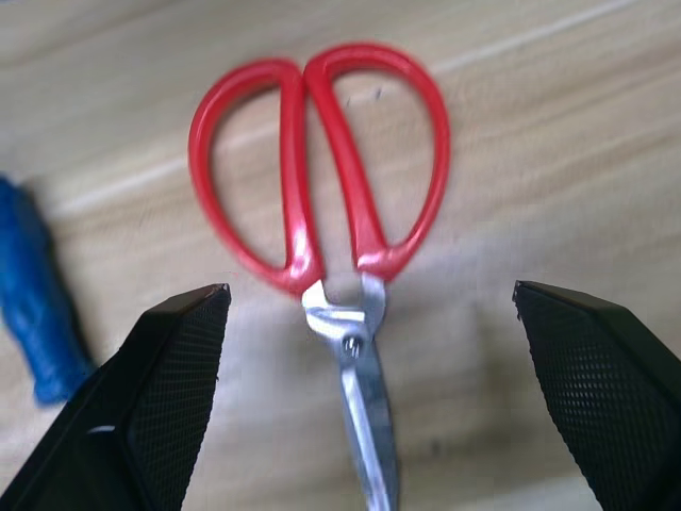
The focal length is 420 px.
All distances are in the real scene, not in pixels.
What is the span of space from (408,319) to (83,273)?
0.407 feet

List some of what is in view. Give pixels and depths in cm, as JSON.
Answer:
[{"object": "red-handled scissors", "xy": [325, 214], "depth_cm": 14.9}]

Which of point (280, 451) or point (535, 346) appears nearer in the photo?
point (535, 346)

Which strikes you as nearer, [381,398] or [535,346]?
[535,346]

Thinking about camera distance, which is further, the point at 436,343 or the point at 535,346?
the point at 436,343

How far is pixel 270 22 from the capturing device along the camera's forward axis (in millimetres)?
163

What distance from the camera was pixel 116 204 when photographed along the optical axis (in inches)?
6.43

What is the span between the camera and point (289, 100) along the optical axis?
150 mm

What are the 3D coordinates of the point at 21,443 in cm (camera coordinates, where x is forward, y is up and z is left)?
(15.5, -7.0, 11.9)

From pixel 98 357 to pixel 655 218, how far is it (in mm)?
197

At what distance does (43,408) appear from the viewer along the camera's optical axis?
15.5 centimetres

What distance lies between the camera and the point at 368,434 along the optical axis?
13.4 cm

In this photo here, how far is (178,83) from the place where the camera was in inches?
6.57

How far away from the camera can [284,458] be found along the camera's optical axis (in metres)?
0.140

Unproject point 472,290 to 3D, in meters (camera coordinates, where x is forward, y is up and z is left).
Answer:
(0.138, -0.011, -0.043)

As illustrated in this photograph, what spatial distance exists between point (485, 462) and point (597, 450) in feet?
0.213

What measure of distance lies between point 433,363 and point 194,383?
0.082 m

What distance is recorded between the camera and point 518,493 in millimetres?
126
